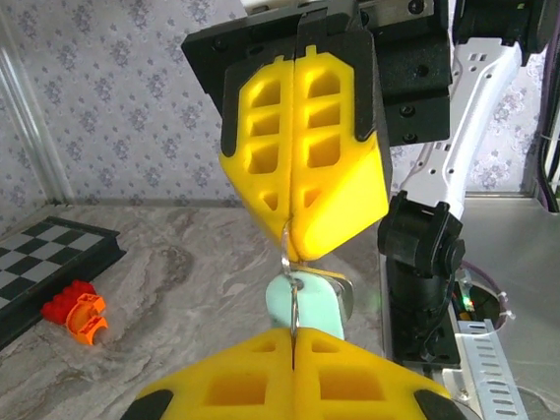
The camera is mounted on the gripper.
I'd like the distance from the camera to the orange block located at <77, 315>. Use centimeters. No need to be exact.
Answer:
Approximately 51 cm.
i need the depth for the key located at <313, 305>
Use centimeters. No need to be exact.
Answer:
I'd say 11 cm.
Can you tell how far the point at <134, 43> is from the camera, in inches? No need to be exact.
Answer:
Close to 28 in.
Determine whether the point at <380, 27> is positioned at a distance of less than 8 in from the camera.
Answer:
yes
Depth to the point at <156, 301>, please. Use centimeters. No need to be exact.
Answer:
Around 54 cm.
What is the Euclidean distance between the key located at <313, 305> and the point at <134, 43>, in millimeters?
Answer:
approx 758 mm
